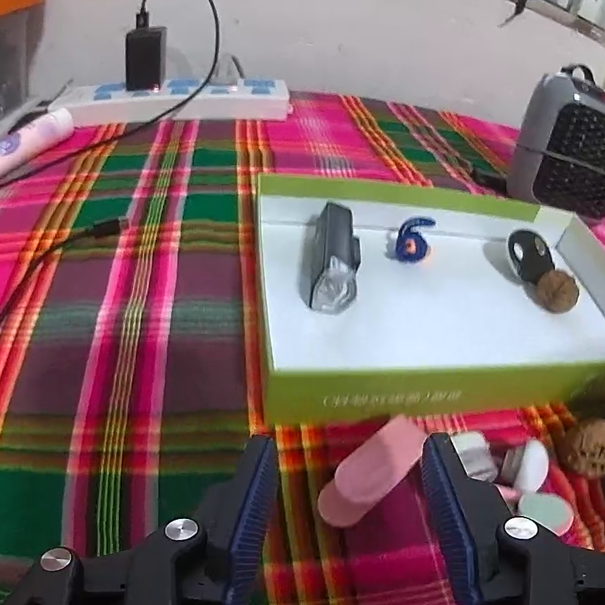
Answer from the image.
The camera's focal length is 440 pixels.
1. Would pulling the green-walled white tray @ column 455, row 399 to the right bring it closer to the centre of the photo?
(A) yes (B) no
B
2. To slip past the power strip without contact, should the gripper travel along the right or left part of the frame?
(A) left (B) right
B
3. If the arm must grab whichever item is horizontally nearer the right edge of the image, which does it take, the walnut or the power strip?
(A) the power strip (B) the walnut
B
